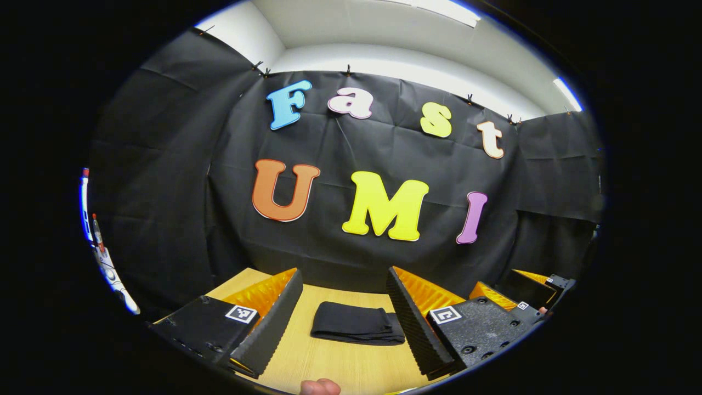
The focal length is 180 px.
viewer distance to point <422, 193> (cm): 74.5
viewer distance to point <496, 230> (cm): 76.3
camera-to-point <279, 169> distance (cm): 72.7
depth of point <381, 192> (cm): 73.8
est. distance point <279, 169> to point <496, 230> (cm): 123.8
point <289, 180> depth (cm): 73.4
